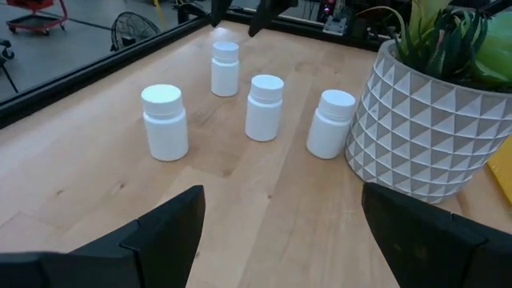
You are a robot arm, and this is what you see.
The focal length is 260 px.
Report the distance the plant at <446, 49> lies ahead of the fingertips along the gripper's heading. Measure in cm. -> approximately 10.3 cm
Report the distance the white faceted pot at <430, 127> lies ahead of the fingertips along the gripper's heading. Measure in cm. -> approximately 10.6 cm
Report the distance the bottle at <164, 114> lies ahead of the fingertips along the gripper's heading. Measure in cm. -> approximately 13.6 cm
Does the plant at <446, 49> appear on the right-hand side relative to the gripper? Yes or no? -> yes
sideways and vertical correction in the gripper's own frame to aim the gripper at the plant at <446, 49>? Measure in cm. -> right by 12.7 cm, then up by 5.8 cm
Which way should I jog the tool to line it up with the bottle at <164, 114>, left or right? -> left
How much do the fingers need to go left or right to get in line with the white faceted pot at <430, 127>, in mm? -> right by 130 mm
